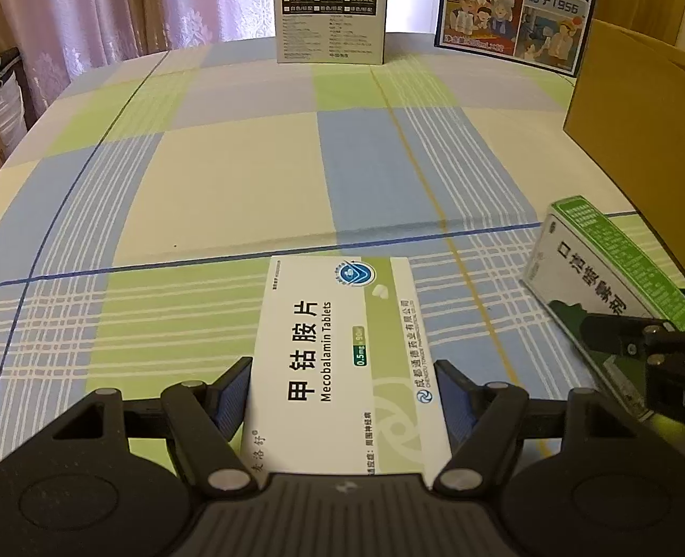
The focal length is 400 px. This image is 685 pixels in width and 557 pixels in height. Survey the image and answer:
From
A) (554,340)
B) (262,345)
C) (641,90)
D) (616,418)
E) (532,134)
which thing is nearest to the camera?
(616,418)

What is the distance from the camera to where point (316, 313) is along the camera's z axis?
164mm

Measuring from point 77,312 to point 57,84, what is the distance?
4.649 ft

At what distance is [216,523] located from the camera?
0.163 ft

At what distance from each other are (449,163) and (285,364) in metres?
0.220

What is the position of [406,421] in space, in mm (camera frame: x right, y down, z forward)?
(22, 49, 128)

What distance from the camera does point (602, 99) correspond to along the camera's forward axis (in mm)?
274

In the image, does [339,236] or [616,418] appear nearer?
[616,418]

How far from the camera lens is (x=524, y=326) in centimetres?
19.9

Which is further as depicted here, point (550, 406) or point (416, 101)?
point (416, 101)

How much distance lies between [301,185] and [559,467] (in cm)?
24.6

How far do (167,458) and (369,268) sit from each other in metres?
0.127

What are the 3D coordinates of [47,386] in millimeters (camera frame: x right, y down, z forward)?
(-161, 60, 166)

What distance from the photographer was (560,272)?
7.18 inches

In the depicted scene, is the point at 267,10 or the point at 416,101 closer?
the point at 416,101

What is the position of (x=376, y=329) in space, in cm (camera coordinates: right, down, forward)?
(1.4, 2.0, 15.8)

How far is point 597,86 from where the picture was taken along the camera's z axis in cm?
27.7

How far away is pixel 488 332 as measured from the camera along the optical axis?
0.643ft

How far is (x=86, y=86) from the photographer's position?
0.426m

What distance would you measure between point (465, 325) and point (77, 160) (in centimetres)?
35.8

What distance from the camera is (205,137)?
316 mm

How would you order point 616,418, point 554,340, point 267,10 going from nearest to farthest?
point 616,418, point 554,340, point 267,10

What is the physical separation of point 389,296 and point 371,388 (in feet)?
0.156
